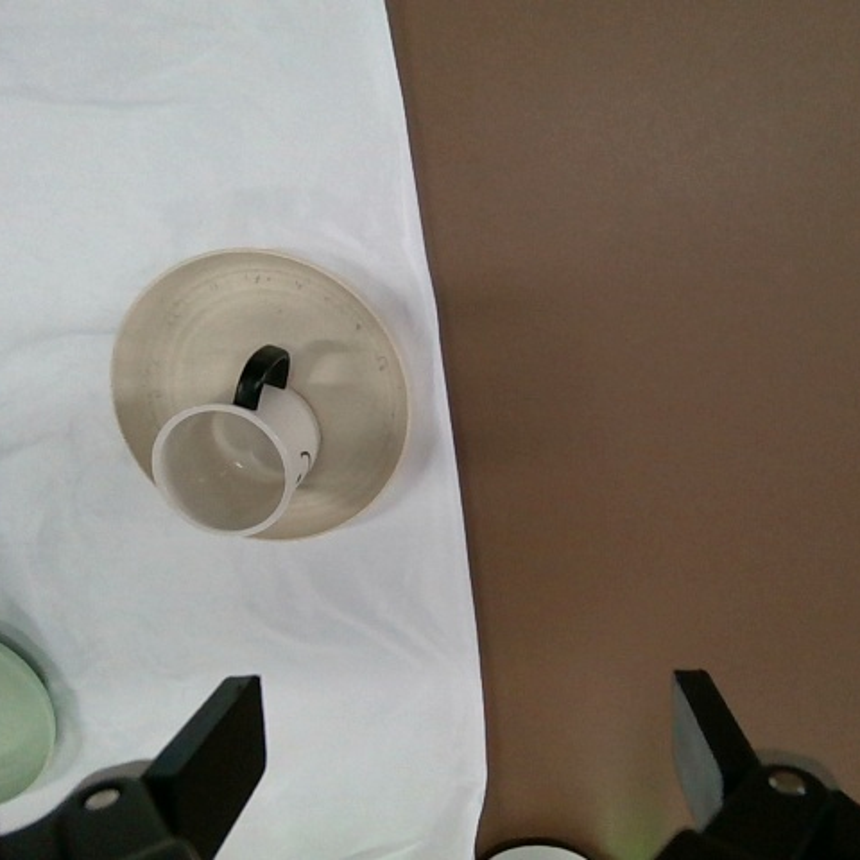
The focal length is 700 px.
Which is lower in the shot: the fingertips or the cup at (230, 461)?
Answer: the fingertips
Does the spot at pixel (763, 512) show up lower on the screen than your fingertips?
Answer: no
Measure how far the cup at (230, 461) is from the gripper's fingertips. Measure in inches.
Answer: 17.4 inches
